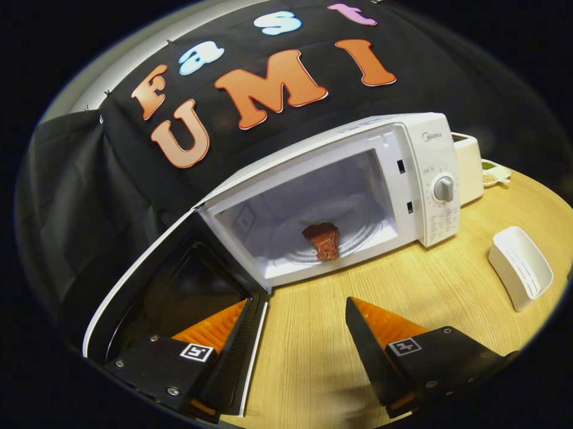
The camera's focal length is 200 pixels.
estimated depth of pixel (259,358) (millimetres) ... 224
pixel (231,108) camera distance (millimetres) ... 600
pixel (415,105) distance from viewpoint (millimetres) ... 503
